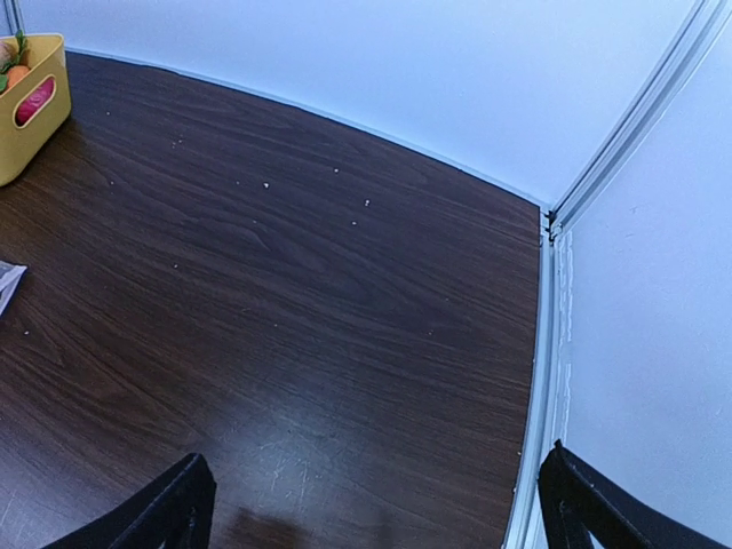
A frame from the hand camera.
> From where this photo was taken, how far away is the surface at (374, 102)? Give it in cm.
It's 50.0 cm away.
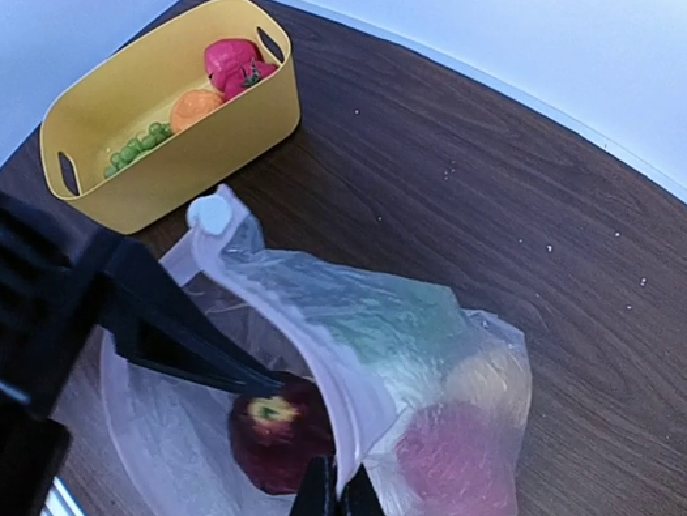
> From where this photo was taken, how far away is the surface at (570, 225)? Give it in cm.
It's 43.0 cm away.
